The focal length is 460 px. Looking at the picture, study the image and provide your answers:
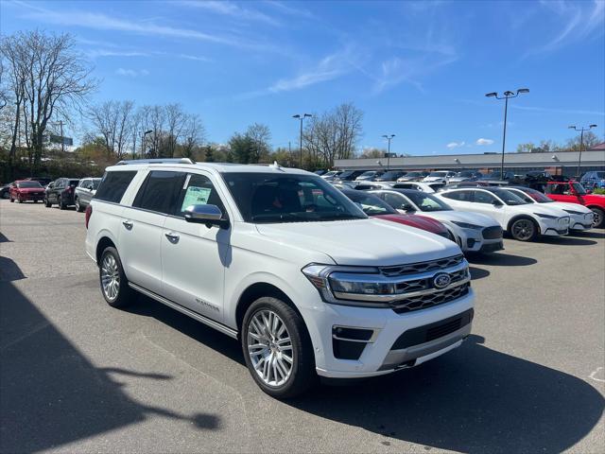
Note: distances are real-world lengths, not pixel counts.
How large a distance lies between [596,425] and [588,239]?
13.2m

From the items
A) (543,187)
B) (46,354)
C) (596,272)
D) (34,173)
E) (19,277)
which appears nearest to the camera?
(46,354)

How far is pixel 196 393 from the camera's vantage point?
376 centimetres

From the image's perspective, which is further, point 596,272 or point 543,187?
point 543,187

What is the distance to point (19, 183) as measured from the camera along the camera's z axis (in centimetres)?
3284

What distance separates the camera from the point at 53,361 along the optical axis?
436cm

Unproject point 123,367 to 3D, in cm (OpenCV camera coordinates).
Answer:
(-166, 130, 424)

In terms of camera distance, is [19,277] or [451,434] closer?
[451,434]

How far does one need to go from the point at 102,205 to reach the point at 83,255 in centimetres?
426

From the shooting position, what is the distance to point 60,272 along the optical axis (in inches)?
322

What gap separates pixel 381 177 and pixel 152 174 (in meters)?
49.0

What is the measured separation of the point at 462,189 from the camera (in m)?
14.9

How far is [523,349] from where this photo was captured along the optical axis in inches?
193

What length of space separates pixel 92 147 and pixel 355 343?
83.5m

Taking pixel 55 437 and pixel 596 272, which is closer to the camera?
pixel 55 437

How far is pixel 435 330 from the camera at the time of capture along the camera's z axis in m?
3.47

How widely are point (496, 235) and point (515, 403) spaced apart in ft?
23.7

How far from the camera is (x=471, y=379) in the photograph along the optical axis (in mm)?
4137

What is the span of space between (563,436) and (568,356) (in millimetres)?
1764

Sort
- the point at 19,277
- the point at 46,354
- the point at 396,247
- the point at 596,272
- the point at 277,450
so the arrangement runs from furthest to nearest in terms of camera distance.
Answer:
1. the point at 596,272
2. the point at 19,277
3. the point at 46,354
4. the point at 396,247
5. the point at 277,450

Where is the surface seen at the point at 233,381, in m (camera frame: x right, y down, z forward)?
(-0.60, 1.35, 4.00)

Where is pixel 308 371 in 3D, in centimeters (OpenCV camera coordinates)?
(5, 107, 340)

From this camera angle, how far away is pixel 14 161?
5216 centimetres
